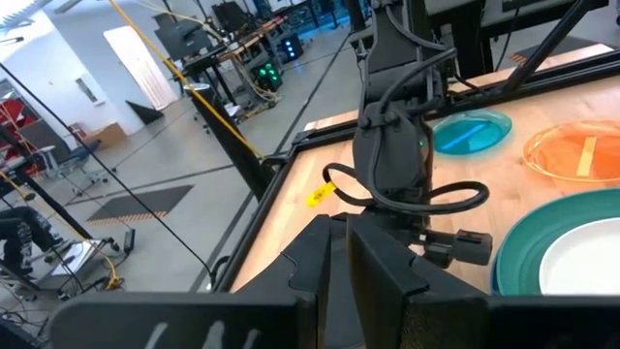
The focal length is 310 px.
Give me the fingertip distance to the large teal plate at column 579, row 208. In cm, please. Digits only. 38.0
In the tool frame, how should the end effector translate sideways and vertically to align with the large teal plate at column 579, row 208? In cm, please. right by 29.2; down by 9.8
